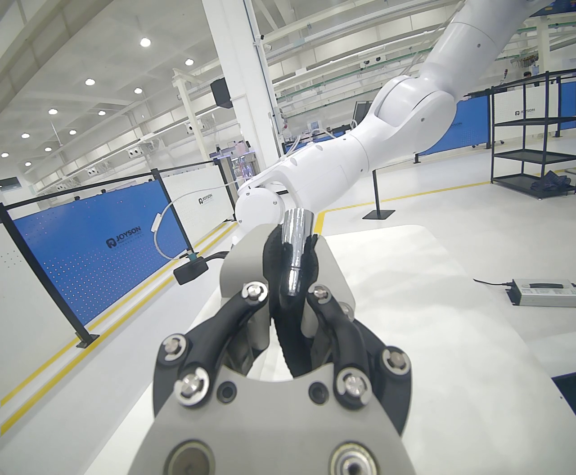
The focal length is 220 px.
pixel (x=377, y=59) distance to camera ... 512.7 cm
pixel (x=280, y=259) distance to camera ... 12.2 cm
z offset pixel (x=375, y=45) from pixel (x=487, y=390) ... 466.5 cm
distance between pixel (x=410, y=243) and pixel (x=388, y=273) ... 15.6 cm
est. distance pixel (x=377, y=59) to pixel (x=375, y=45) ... 31.7 cm
